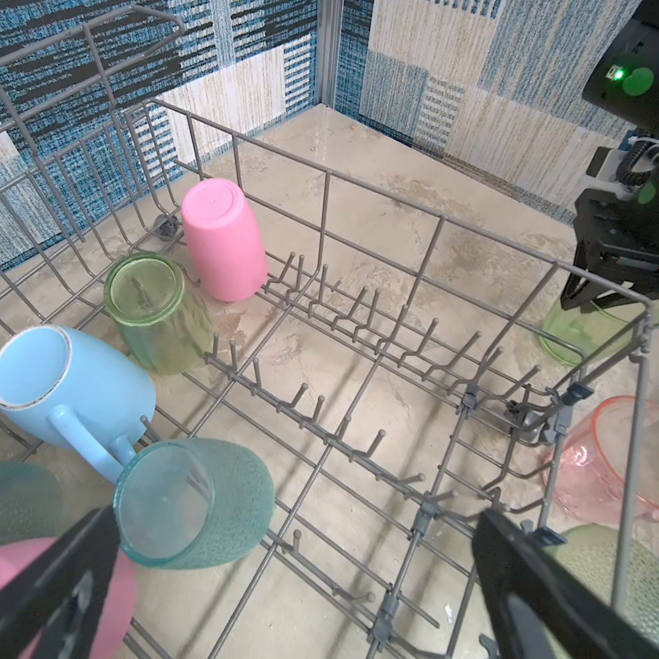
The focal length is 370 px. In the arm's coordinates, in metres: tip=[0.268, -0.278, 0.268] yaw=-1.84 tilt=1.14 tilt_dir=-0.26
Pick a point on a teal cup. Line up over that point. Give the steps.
Teal cup: pixel (195, 488)
Spot straight below the gripper: (290, 602)
Offset right in the picture ~ -0.049 m
Offset up in the picture ~ 0.036 m
Picture right, in the arm's axes = (cos(yaw), sin(yaw)) = (cos(-1.84), sin(-1.84)) = (-0.266, -0.964)
Picture up, in the arm's axes = (-sin(yaw), cos(yaw)) = (0.964, -0.266)
Move = offset right * picture right + offset up * picture up = -0.049 * (-0.266, -0.964) + 0.036 * (0.964, -0.266) = (0.048, 0.038) m
New position = tip + move = (0.268, -0.278) + (0.048, 0.038) = (0.316, -0.240) m
Distance to move = sqrt(0.048**2 + 0.038**2) = 0.061 m
Lined up to begin with (within 0.02 m)? 0.061 >= 0.02, so no
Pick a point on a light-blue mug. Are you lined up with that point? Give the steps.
Light-blue mug: pixel (67, 385)
Spot straight below the gripper: (290, 602)
Offset right in the picture ~ -0.146 m
Offset up in the picture ~ 0.101 m
Picture right, in the arm's axes = (cos(yaw), sin(yaw)) = (cos(-1.84), sin(-1.84)) = (-0.266, -0.964)
Picture up, in the arm's axes = (-sin(yaw), cos(yaw)) = (0.964, -0.266)
Move = offset right * picture right + offset up * picture up = -0.146 * (-0.266, -0.964) + 0.101 * (0.964, -0.266) = (0.136, 0.114) m
New position = tip + move = (0.268, -0.278) + (0.136, 0.114) = (0.404, -0.164) m
Distance to move = sqrt(0.136**2 + 0.114**2) = 0.177 m
Lined up (within 0.02 m)? 0.177 >= 0.02, so no
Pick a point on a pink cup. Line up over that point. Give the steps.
Pink cup: pixel (224, 243)
Spot straight below the gripper: (290, 602)
Offset right in the picture ~ -0.061 m
Offset up in the picture ~ 0.243 m
Picture right, in the arm's axes = (cos(yaw), sin(yaw)) = (cos(-1.84), sin(-1.84)) = (-0.266, -0.964)
Picture up, in the arm's axes = (-sin(yaw), cos(yaw)) = (0.964, -0.266)
Move = offset right * picture right + offset up * picture up = -0.061 * (-0.266, -0.964) + 0.243 * (0.964, -0.266) = (0.250, -0.006) m
New position = tip + move = (0.268, -0.278) + (0.250, -0.006) = (0.518, -0.284) m
Distance to move = sqrt(0.250**2 + (-0.006)**2) = 0.250 m
Lined up to begin with (within 0.02 m)? 0.250 >= 0.02, so no
